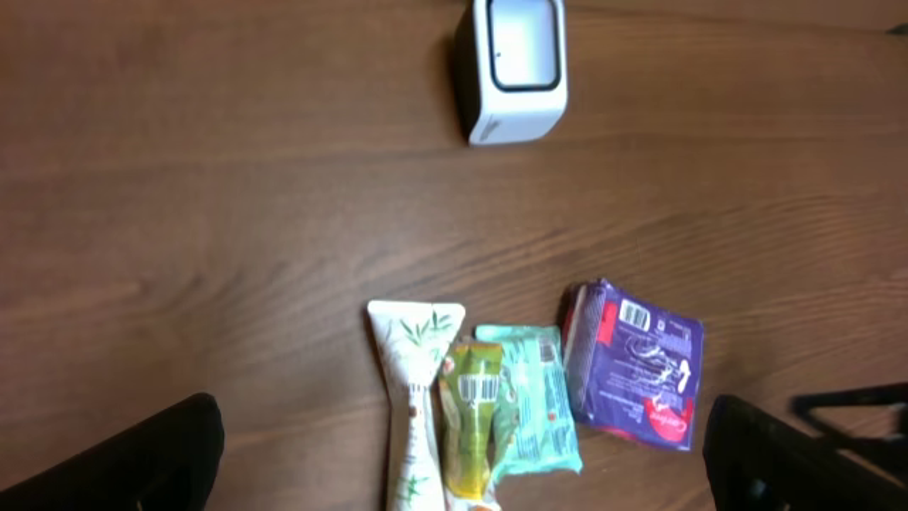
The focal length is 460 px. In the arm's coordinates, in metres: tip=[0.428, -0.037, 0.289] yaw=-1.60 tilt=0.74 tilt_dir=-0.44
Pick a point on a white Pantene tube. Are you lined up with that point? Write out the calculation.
White Pantene tube: pixel (414, 327)
Going straight down, the gripper lands at: (326, 371)
Offset right in the image ≈ 0.065 m
Offset up in the image ≈ 0.036 m
Image right, in the arm's axes = (cos(yaw), sin(yaw)) = (cos(-1.60), sin(-1.60)) = (-0.029, -1.000)
Image up, in the arm's axes = (-sin(yaw), cos(yaw)) = (1.000, -0.029)
Move = offset right × image right + offset up × image up = 0.065 × (-0.029, -1.000) + 0.036 × (1.000, -0.029) = (0.034, -0.066) m
New position = tip + move = (0.428, -0.037) + (0.034, -0.066) = (0.462, -0.103) m
Distance to move = √(0.034² + (-0.066)²) = 0.074 m
Lined up (within 0.02 m)? 0.074 ≥ 0.02, so no
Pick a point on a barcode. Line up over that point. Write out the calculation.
Barcode: pixel (477, 385)
Going straight down, the gripper lands at: (326, 371)
Offset right in the image ≈ 0.107 m
Offset up in the image ≈ -0.009 m
Image right, in the arm's axes = (cos(yaw), sin(yaw)) = (cos(-1.60), sin(-1.60)) = (-0.029, -1.000)
Image up, in the arm's axes = (-sin(yaw), cos(yaw)) = (1.000, -0.029)
Move = offset right × image right + offset up × image up = 0.107 × (-0.029, -1.000) + (-0.009) × (1.000, -0.029) = (-0.012, -0.107) m
New position = tip + move = (0.428, -0.037) + (-0.012, -0.107) = (0.416, -0.144) m
Distance to move = √((-0.012)² + (-0.107)²) = 0.108 m
Lined up before the move (within 0.02 m)? 0.108 ≥ 0.02, so no
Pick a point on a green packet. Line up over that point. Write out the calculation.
Green packet: pixel (536, 447)
Going straight down, the gripper lands at: (326, 371)
Offset right in the image ≈ 0.166 m
Offset up in the image ≈ -0.059 m
Image right, in the arm's axes = (cos(yaw), sin(yaw)) = (cos(-1.60), sin(-1.60)) = (-0.029, -1.000)
Image up, in the arm's axes = (-sin(yaw), cos(yaw)) = (1.000, -0.029)
Move = offset right × image right + offset up × image up = 0.166 × (-0.029, -1.000) + (-0.059) × (1.000, -0.029) = (-0.064, -0.164) m
New position = tip + move = (0.428, -0.037) + (-0.064, -0.164) = (0.364, -0.201) m
Distance to move = √((-0.064)² + (-0.164)²) = 0.176 m
Lined up before the move (within 0.02 m)? 0.176 ≥ 0.02, so no
